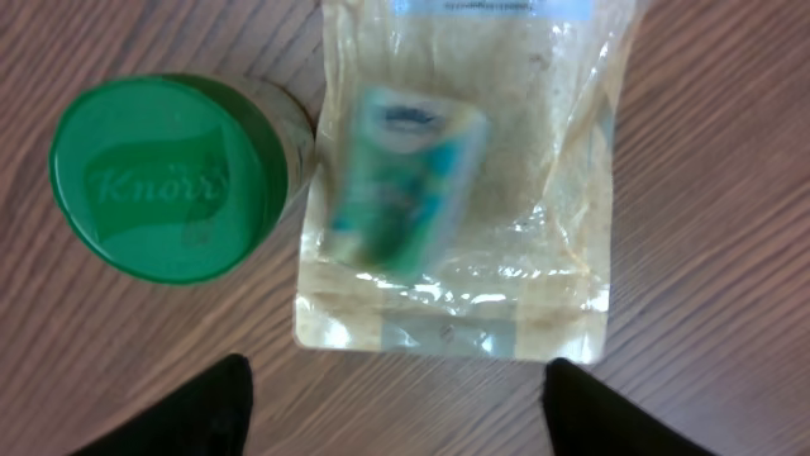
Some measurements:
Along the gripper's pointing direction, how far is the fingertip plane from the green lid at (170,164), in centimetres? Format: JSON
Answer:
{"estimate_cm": 4.6}
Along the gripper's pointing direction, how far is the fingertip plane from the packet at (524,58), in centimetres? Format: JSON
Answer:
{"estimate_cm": 11.0}
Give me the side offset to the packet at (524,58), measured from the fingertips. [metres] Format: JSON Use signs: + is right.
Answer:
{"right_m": 0.050}
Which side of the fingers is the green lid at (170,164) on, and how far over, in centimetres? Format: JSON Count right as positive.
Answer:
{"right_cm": -6.9}
